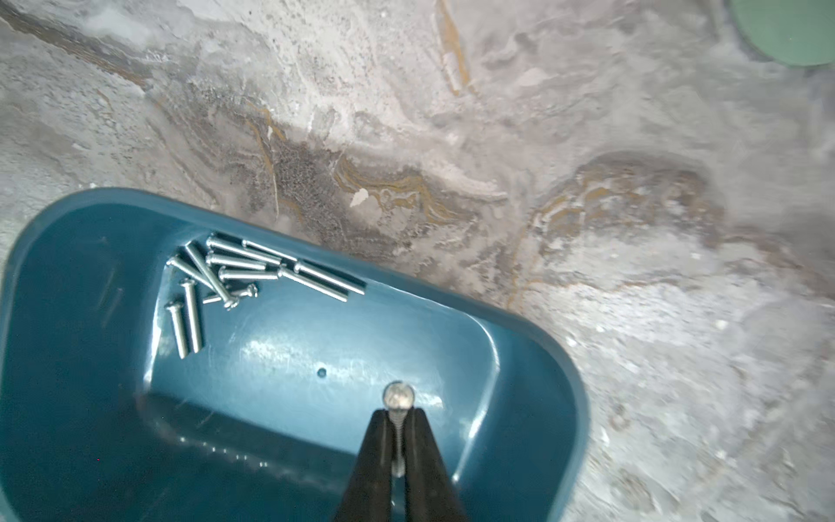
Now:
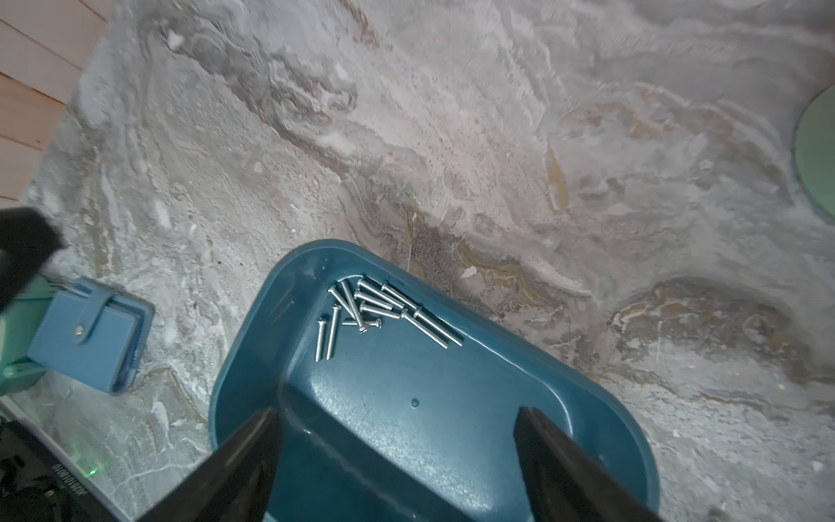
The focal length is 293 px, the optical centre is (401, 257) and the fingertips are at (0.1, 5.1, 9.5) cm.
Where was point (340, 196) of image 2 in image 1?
[149, 118]
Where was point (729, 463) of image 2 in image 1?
[648, 343]
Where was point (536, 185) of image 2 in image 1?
[427, 58]
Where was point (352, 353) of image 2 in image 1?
[229, 333]
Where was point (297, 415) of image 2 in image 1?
[175, 426]
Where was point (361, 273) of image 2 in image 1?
[208, 229]
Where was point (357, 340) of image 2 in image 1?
[231, 316]
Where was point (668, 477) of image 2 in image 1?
[593, 372]
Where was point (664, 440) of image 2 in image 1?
[589, 337]
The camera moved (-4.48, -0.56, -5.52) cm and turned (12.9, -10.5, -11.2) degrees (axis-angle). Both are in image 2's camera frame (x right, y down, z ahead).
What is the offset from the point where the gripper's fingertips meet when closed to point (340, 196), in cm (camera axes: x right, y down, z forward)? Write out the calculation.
In image 1: (149, 118)
Lens distortion: small
Corrected for the turn = (149, 118) rotated by (-12.9, 10.5, 11.2) degrees = (265, 171)
Shift in x = 265 - 340 = -75 px
Pixels from centre = 265 - 401 = -136 px
Depth = (focal length * move right - pixels from centre * move ahead) / shift = (293 * (-4.48) - (-136) * (-5.52)) / (-75) = (-1312.64 - 750.72) / (-75) = -2063.36 / (-75) = 27.5 cm
Right of the camera ≈ -5.7 cm
Down from the camera ≈ -5.4 cm
Offset = (right, down, depth) - fingertips = (-5.7, -5.4, 27.5) - (0.1, 5.1, 9.5) = (-5.8, -10.5, 18.0) cm
Between the fingers? no
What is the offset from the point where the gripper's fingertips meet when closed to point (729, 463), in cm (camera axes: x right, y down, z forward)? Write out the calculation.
In image 1: (648, 343)
Lens distortion: small, but non-square pixels can throw off triangulation
Estimated depth ≈ 19.3 cm
Right of the camera ≈ 21.8 cm
Down from the camera ≈ 12.7 cm
Offset = (right, down, depth) - fingertips = (21.8, 12.7, 19.3) - (0.1, 5.1, 9.5) = (21.7, 7.6, 9.8) cm
Between the fingers? no
